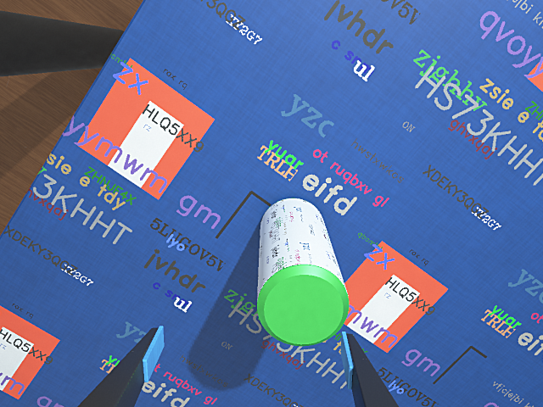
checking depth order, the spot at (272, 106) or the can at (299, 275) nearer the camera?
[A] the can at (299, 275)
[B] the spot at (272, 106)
[A]
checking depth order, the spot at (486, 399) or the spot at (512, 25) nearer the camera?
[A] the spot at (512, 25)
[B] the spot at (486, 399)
[A]
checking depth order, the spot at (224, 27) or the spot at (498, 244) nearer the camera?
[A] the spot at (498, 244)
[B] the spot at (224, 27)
[B]
